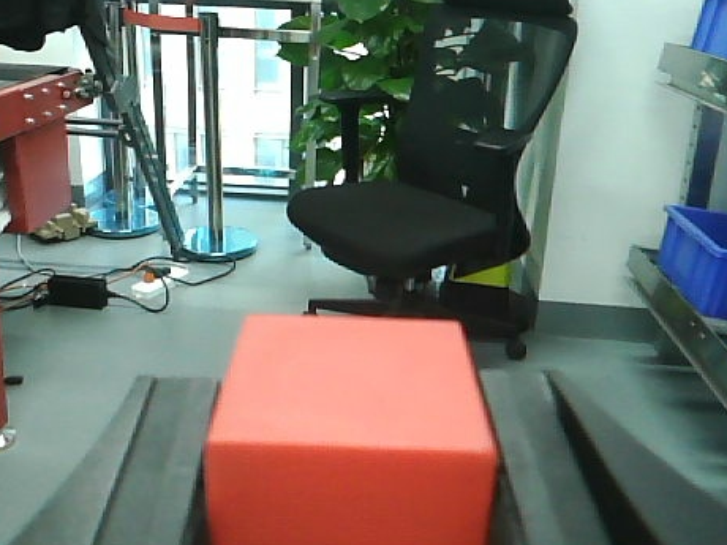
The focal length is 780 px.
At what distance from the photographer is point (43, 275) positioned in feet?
8.474

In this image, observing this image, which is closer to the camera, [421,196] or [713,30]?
[713,30]

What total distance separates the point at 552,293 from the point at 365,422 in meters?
2.305

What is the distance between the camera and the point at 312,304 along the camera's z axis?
2.312 m

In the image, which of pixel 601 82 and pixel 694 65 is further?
pixel 601 82

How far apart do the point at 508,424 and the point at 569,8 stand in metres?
2.002

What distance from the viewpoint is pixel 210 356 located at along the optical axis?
7.052 feet

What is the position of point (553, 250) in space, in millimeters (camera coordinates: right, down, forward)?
(549, -66, 2272)

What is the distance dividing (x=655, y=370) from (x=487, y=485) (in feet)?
7.460

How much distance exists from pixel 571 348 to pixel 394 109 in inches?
36.15

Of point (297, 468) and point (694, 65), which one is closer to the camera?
point (297, 468)

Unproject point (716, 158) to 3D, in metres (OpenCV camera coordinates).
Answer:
(0.965, -0.314, 2.158)

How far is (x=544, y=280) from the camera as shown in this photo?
7.579 feet

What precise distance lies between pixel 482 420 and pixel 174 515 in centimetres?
3.4

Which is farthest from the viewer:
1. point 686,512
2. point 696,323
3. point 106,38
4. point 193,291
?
point 193,291

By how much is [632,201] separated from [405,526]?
2242mm

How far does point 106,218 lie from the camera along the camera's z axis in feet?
9.935

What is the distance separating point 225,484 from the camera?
8.3 cm

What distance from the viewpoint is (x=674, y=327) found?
5.904 ft

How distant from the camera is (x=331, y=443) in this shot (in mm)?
82

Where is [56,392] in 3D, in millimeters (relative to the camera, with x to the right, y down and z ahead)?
(-766, 298, 1956)

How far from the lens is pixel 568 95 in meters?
2.109

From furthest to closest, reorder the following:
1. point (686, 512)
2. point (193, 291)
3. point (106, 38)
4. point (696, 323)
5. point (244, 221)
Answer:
1. point (244, 221)
2. point (193, 291)
3. point (106, 38)
4. point (696, 323)
5. point (686, 512)
